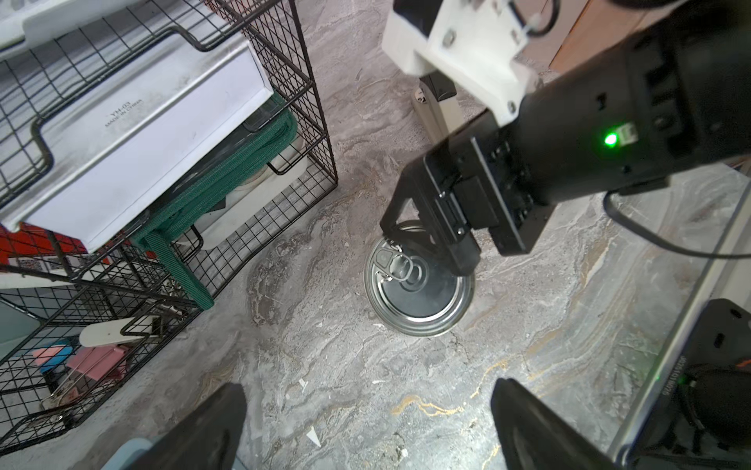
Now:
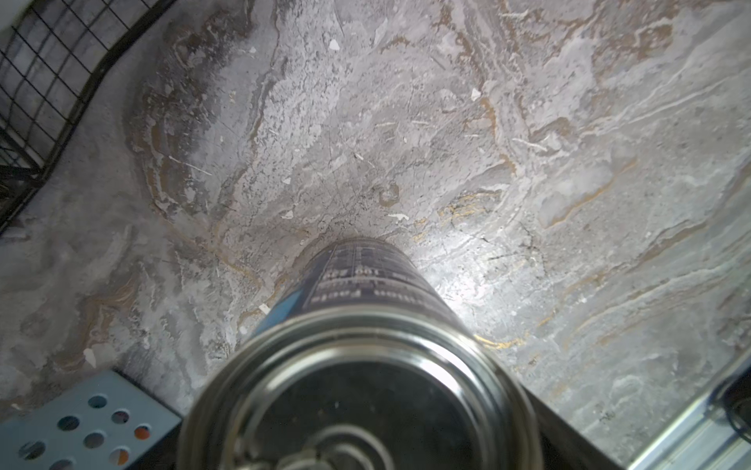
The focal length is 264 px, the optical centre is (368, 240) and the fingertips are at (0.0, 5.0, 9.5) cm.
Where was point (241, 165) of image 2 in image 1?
[299, 299]
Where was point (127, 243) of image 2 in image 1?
[234, 341]
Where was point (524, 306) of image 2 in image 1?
[459, 383]
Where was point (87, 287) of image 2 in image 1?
[207, 367]
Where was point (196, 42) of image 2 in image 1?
[286, 245]
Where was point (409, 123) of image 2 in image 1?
[382, 277]
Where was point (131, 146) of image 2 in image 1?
[248, 291]
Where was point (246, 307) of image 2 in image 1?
[291, 381]
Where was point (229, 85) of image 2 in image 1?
[297, 263]
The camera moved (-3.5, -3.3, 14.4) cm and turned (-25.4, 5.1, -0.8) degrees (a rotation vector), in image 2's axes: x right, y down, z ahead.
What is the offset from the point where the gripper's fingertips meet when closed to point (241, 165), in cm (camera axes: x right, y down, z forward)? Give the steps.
Same point in image 1: (299, 299)
Lens distortion: small, but non-square pixels can throw off triangulation
Depth by eye ≈ 15.5 cm
Right of the camera ≈ -7.5 cm
Down from the camera ≈ -4.1 cm
From the fingertips = (right, down, depth) − fingertips = (-7.5, -4.1, 15.5) − (0.0, 5.0, 9.5) = (-7.5, -9.1, 6.0) cm
Would the fingertips close on that exact spot? no
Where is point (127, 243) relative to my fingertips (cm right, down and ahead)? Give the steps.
Same point in image 1: (234, 341)
Lens distortion: small
With the camera's turn undone = (234, 341) rotated by (25.4, -5.1, 0.8) degrees = (212, 219)
Disparity in x = 212 − 127 = 85 px
Pixels from centre = 212 − 368 = -156 px
Depth = (focal length × move right − pixels from centre × move ahead) ÷ disparity = (264 × (-3.5) − (-156) × 14.4) ÷ 85 = (-924 − (-2246.4)) ÷ 85 = 1322.4 ÷ 85 = 15.6 cm
Right of the camera = (x − centre x) × depth ÷ focal length = (127 − 368) × 15.6 ÷ 264 = -14.2 cm
Down from the camera = (y − centre y) × depth ÷ focal length = (243 − 240) × 15.6 ÷ 264 = 0.2 cm
From the fingertips = (right, down, depth) − fingertips = (-14.2, 0.2, 15.6) − (0.0, 5.0, 9.5) = (-14.2, -4.8, 6.1) cm
Would the fingertips close on that exact spot? no
